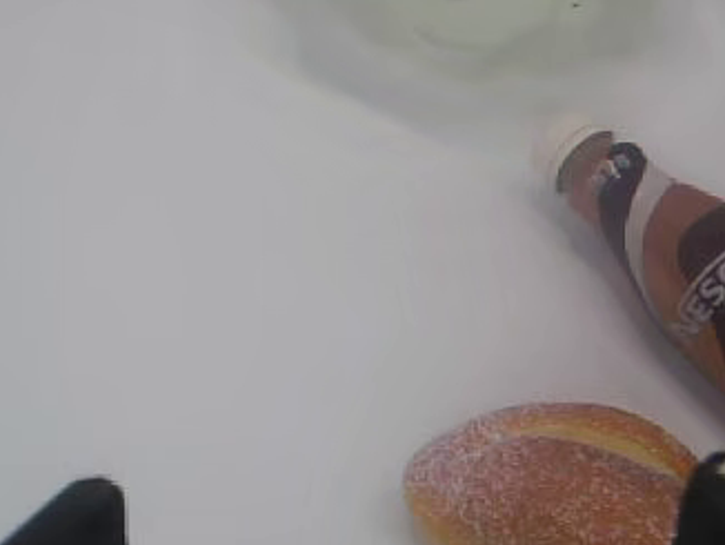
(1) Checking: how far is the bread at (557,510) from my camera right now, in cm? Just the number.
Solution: 31.4
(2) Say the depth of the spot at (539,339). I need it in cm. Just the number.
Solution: 42.2
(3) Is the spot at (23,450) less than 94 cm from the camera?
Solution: Yep.
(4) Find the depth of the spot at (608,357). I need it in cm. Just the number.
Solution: 41.9
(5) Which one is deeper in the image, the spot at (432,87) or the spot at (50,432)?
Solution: spot at (432,87)
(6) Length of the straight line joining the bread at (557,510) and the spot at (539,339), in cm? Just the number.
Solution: 11.6
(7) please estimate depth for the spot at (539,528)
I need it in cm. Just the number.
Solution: 31.5
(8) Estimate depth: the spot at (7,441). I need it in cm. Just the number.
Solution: 38.4
